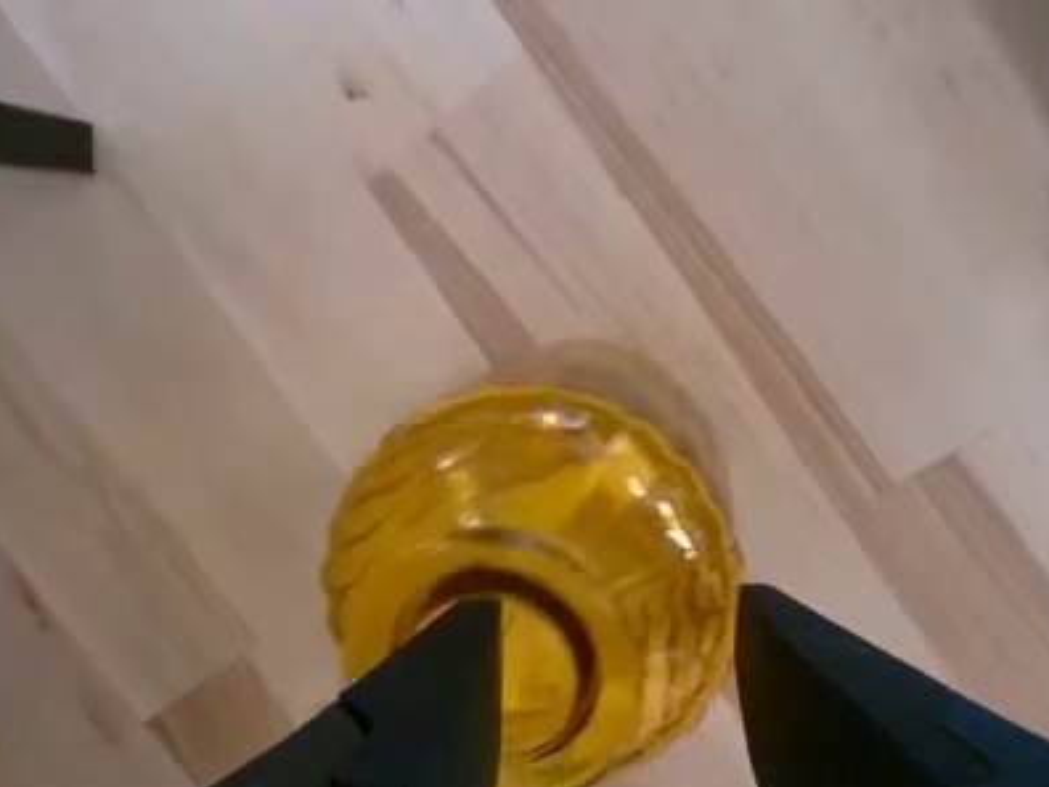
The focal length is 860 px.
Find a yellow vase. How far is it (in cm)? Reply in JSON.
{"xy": [536, 499], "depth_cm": 10.6}
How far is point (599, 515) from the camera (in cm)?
10.4
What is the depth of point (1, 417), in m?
0.21
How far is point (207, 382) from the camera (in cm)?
20.2
